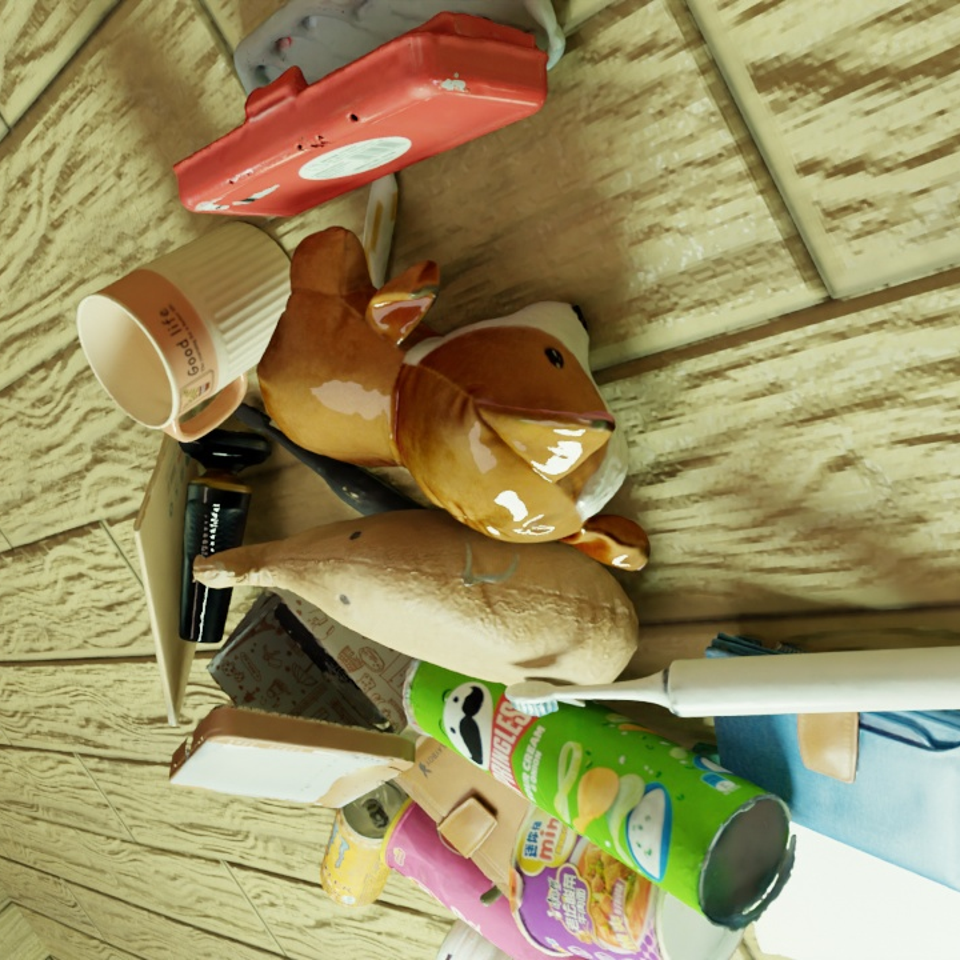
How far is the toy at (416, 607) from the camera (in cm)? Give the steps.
Edge pixels: (202, 560), (626, 666)
Physical span across the view ≈ 22.3 cm
Apparent span = √((626 − 202)² + (666 − 560)²) = 437 px
Focal length ≈ 1220 px
Distance = focal length × physical span / apparent span = 1220 × 22.3 / 437 = 62.3 cm
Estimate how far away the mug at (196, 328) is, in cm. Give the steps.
Edge pixels: (93, 373), (290, 262)
Physical span across the view ≈ 13.1 cm
Apparent span = √((290 − 93)² + (373 − 262)²) = 226 px
Distance = focal length × physical span / apparent span = 1220 × 13.1 / 226 = 70.7 cm
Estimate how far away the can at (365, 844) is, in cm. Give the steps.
Edge pixels: (385, 784), (348, 906)
Physical span across the view ≈ 10.5 cm
Apparent span = √((385 − 348)² + (906 − 784)²) = 127 px
Distance = focal length × physical span / apparent span = 1220 × 10.5 / 127 = 100.9 cm
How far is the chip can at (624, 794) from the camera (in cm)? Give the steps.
Edge pixels: (413, 660), (775, 896)
Physical span across the view ≈ 23.6 cm
Apparent span = √((775 − 413)² + (896 − 660)²) = 432 px
Distance = focal length × physical span / apparent span = 1220 × 23.6 / 432 = 66.6 cm
